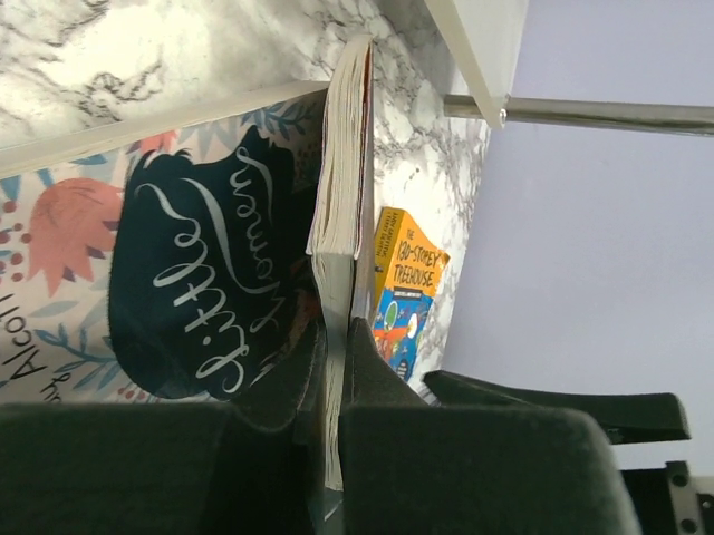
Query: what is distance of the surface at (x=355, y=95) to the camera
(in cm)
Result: Looks like 14.5 cm.
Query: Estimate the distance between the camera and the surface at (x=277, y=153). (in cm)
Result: It's roughly 18.2 cm from the lens.
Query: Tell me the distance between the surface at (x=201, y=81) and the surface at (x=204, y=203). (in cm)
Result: Somewhere around 5.6 cm.
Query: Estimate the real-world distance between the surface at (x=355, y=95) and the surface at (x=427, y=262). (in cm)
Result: roughly 32.3 cm
